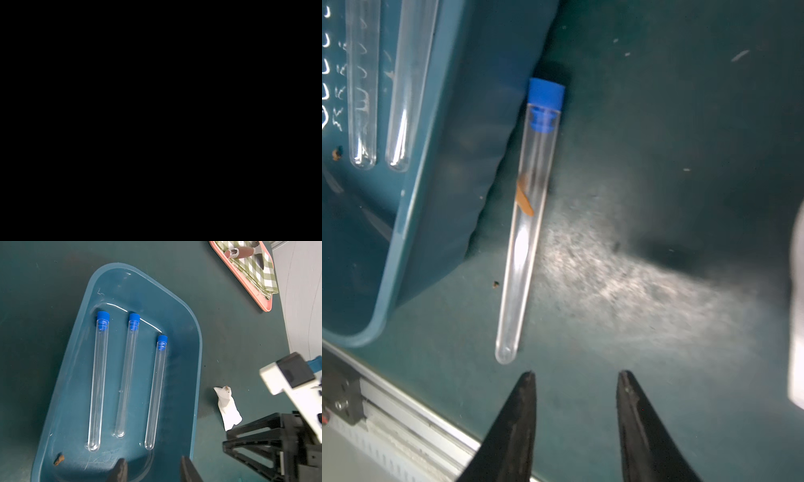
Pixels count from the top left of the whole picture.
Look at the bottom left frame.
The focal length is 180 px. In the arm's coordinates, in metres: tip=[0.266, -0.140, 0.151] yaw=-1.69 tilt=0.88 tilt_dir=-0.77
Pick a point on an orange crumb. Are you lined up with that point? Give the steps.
Orange crumb: at (59, 459)
Spot straight below the gripper: (83, 437)
Offset right in the image ~ -0.023 m
Offset up in the image ~ -0.018 m
Image right, in the arm's axes = (cos(yaw), sin(yaw)) = (cos(-1.69), sin(-1.69)) = (-0.119, -0.993)
Image up, in the arm's axes = (-sin(yaw), cos(yaw)) = (0.993, -0.119)
Move = offset right * image right + offset up * image up = -0.023 * (-0.119, -0.993) + (-0.018) * (0.993, -0.119) = (-0.015, 0.025) m
Goal = tip + move = (0.266, -0.140) + (-0.015, 0.025) = (0.251, -0.115) m
Distance to move = sqrt((-0.015)**2 + 0.025**2) = 0.029 m
Lined up (within 0.02 m)? 0.029 >= 0.02, so no
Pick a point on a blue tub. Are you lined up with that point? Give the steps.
Blue tub: at (196, 370)
Spot straight below the gripper: (83, 437)
Offset right in the image ~ 0.125 m
Offset up in the image ~ 0.076 m
Image right, in the arm's axes = (cos(yaw), sin(yaw)) = (cos(-1.69), sin(-1.69)) = (-0.119, -0.993)
Image up, in the arm's axes = (-sin(yaw), cos(yaw)) = (0.993, -0.119)
Move = offset right * image right + offset up * image up = 0.125 * (-0.119, -0.993) + 0.076 * (0.993, -0.119) = (0.061, -0.133) m
Goal = tip + move = (0.266, -0.140) + (0.061, -0.133) = (0.327, -0.273) m
Distance to move = sqrt(0.061**2 + (-0.133)**2) = 0.146 m
Lined up (within 0.02 m)? 0.146 >= 0.02, so no
